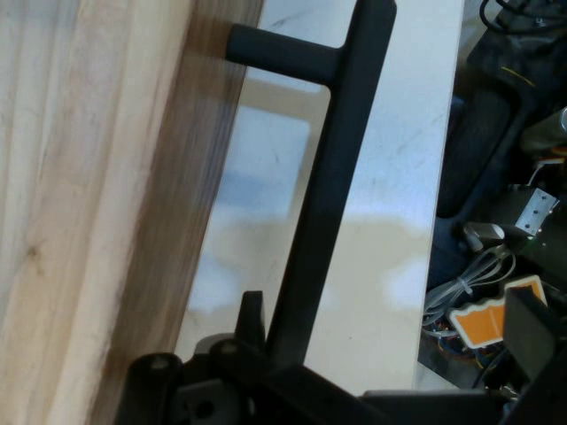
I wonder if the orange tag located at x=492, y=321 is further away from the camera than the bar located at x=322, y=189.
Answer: Yes
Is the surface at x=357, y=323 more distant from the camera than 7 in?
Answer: Yes
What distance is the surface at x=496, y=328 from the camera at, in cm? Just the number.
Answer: 95.3
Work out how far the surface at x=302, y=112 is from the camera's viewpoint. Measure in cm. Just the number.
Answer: 26.0
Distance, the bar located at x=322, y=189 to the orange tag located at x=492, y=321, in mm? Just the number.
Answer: 876
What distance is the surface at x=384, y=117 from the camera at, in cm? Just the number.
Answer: 26.0
